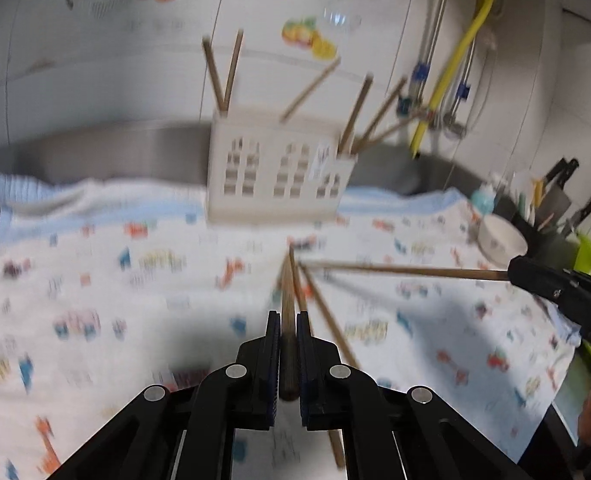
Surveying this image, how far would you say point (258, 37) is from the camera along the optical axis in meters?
0.301

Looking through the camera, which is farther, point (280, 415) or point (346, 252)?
point (346, 252)

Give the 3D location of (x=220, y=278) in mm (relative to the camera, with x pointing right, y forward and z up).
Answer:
(-76, 261, -39)

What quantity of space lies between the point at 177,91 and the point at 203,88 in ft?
0.121

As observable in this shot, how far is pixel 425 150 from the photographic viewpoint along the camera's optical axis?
57.5 cm

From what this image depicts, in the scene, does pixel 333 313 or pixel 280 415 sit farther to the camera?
pixel 333 313

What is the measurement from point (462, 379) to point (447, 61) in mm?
614

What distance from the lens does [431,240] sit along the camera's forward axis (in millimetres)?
437

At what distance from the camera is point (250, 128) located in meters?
0.266

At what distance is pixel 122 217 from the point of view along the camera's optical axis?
0.296 metres

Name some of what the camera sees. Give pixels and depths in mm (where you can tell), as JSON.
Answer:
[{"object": "cream utensil holder", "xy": [278, 181], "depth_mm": 321}, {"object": "green rack", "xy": [588, 253]}, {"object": "cartoon-print cloth", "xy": [93, 275], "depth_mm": 215}, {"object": "brown wooden chopstick", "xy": [287, 292]}]

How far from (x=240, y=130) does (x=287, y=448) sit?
294mm

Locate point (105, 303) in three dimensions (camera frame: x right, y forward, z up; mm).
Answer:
(-176, 196, -57)

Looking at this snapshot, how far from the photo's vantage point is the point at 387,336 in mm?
245

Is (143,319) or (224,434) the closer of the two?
(224,434)

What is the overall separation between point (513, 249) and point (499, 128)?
0.314 m

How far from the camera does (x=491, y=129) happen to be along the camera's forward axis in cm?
50.8

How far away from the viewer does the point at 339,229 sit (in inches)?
15.42
